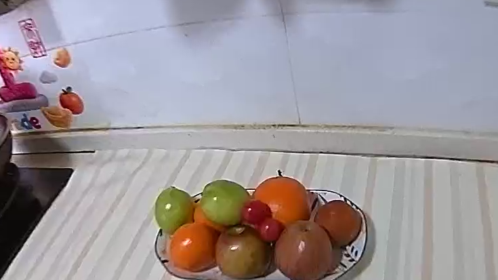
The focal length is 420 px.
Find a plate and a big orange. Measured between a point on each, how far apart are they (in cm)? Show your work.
Plate: pixel (352, 255), depth ≈ 49.0 cm
Big orange: pixel (288, 199), depth ≈ 49.5 cm
Offset in the image plane ≈ 10.1 cm
Depth offset = 49.5 − 49.0 = 0.5 cm
Distance = √(offset in the image plane² + depth offset²) = √(10.1² + 0.5²) = 10.1 cm
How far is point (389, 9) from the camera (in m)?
0.484
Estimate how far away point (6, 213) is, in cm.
65.1
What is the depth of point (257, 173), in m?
0.654
